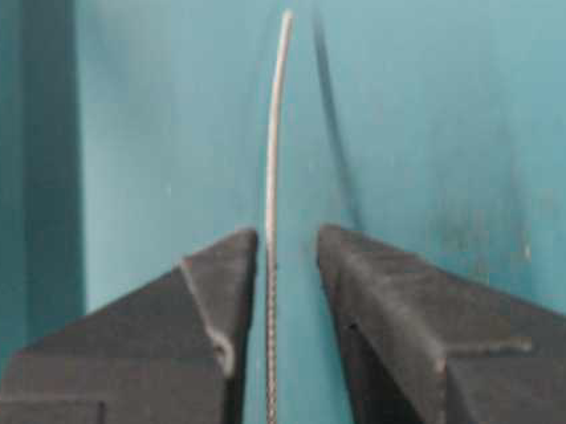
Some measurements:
> Work out how far point <330, 94> is from the camera's viewpoint. I need it in cm. Roughly is fine. Leave out the unit.
20
> How far do you reckon point <370, 16> is from point <508, 96>? I need it in cm. Roughly is fine. Leave out the unit.
4
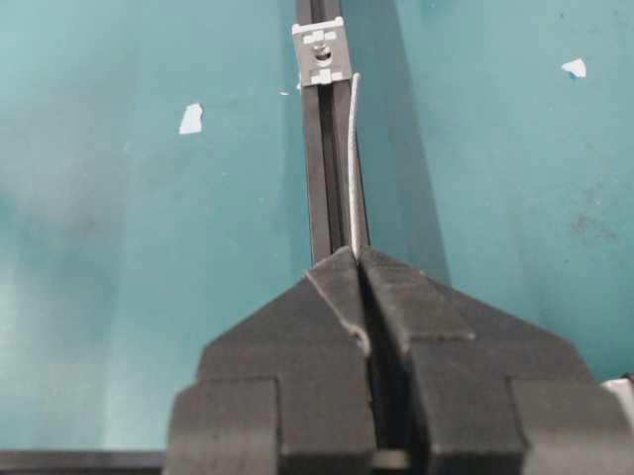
> Work out how far the black rail at <320, 178> is from the camera's viewpoint. I need it in cm. Roughly is fine. Leave out the unit.
23
> How far do you reckon the metal fitting at <322, 54> is from point <340, 374>? I need it in cm. Roughly is fine. Leave out the unit.
19
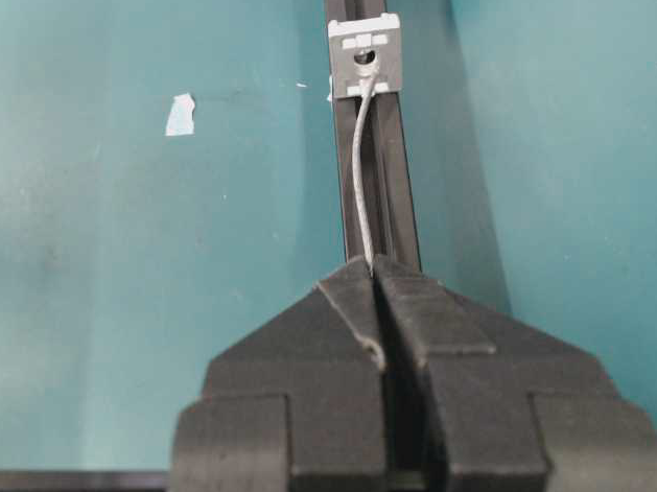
> Work out how far the metal fitting at <362, 56> is from the camera's viewpoint. I need it in cm. Roughly is fine. Leave out the unit.
19
> How far do you reckon point <67, 295> is from point <495, 289>? I need it in cm. Roughly is fine. Leave out the unit.
14
